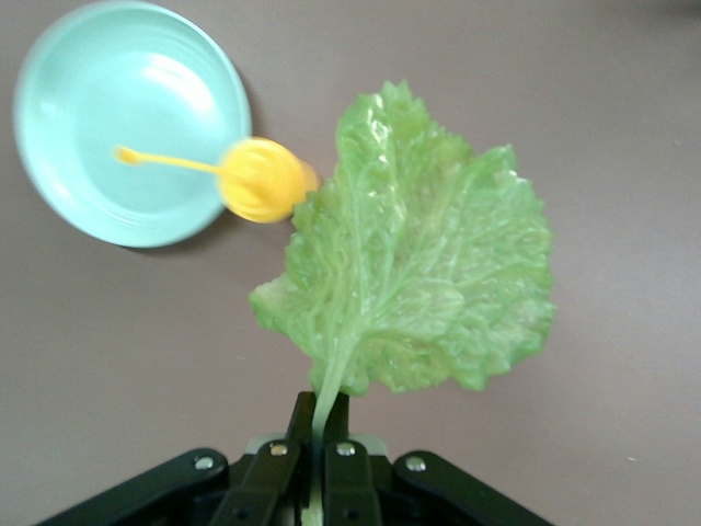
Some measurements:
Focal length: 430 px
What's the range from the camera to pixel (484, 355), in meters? 0.131 m
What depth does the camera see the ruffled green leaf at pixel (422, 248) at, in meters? 0.134 m
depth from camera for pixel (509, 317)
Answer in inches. 5.3 in
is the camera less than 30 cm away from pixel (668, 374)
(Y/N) N
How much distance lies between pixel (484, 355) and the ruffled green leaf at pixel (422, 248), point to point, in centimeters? 3.8 cm
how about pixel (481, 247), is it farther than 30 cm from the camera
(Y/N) N
